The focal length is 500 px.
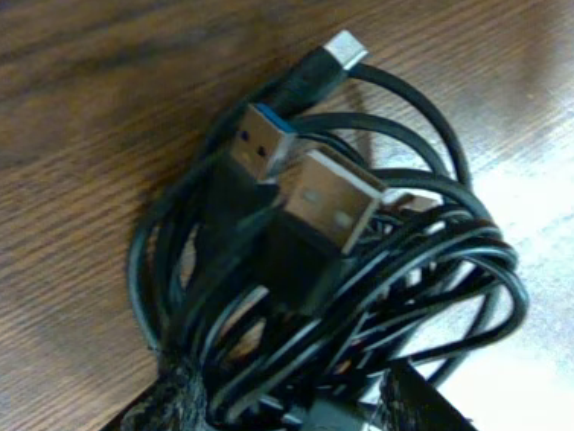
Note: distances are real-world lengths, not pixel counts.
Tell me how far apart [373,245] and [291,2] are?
0.064 m

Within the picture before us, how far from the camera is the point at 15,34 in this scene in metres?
0.100

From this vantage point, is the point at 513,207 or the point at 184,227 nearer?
the point at 184,227

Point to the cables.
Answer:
[334, 271]

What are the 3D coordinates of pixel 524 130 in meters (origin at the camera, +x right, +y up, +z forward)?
(0.083, 0.030, 0.169)

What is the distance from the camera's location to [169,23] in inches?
4.40

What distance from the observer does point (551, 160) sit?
0.178m

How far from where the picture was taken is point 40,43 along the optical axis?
0.335 feet

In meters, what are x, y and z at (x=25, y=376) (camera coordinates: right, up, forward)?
(-0.061, -0.038, 0.117)

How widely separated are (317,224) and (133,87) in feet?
0.171

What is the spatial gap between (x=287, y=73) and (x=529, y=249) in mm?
122

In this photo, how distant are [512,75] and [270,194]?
0.105 metres

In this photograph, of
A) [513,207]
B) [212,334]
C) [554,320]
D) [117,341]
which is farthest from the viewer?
[554,320]

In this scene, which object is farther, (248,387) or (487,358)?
(487,358)

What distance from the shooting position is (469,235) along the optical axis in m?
0.116

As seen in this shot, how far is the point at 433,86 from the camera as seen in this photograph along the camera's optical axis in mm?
147

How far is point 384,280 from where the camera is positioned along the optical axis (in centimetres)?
10.9

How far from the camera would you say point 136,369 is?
0.422 feet
